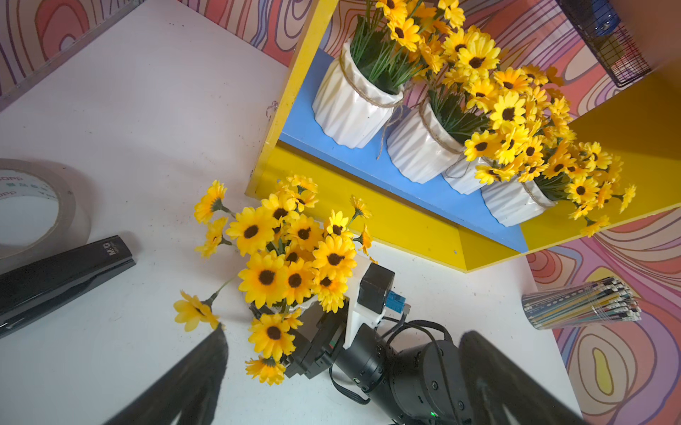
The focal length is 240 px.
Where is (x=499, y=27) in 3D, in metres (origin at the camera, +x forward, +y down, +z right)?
(0.507, -0.363, 0.337)

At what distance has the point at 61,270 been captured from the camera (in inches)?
8.06

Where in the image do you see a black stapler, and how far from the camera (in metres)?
(62,273), 0.204 metres

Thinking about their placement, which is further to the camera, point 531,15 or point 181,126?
point 531,15

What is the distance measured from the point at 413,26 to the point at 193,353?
266 millimetres

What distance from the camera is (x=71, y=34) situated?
1.200 feet

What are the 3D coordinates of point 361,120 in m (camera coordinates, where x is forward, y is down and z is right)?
(0.268, -0.093, 0.023)

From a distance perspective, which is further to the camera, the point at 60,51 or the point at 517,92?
the point at 60,51

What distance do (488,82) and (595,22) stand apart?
276 mm

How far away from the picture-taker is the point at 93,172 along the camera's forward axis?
0.278 meters

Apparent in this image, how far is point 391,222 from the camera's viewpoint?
1.580 feet

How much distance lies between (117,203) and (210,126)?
0.165 metres

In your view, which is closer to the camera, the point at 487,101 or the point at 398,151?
the point at 487,101

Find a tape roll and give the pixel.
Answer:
(32,206)

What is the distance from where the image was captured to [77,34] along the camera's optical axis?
1.233 feet

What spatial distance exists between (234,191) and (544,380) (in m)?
0.746

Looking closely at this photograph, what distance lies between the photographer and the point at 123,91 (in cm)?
33.7

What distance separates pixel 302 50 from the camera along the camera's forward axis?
19.3 cm

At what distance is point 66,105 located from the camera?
0.294 m
